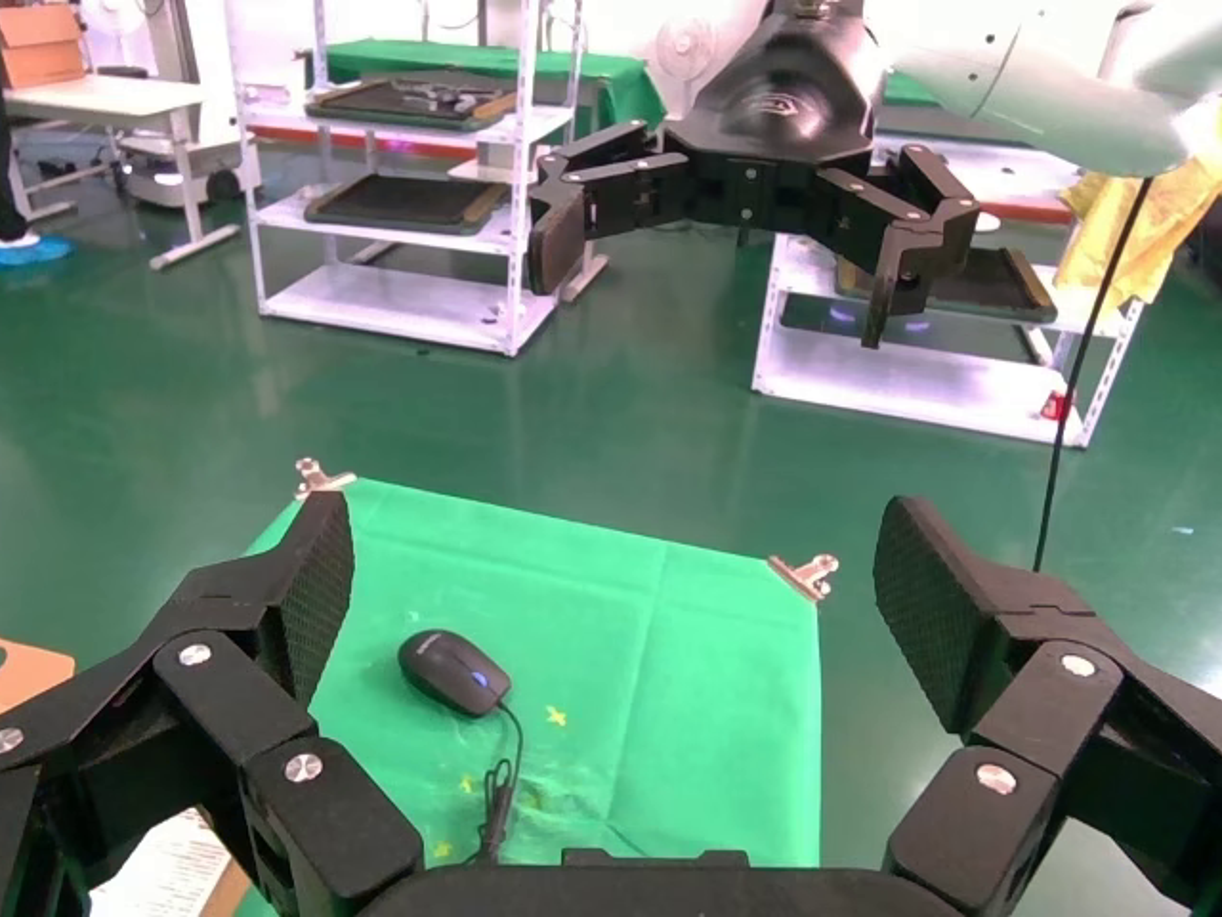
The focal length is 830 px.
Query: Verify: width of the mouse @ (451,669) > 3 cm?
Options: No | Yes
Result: Yes
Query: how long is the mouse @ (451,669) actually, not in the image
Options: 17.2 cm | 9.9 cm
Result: 9.9 cm
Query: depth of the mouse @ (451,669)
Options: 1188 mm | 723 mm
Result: 723 mm
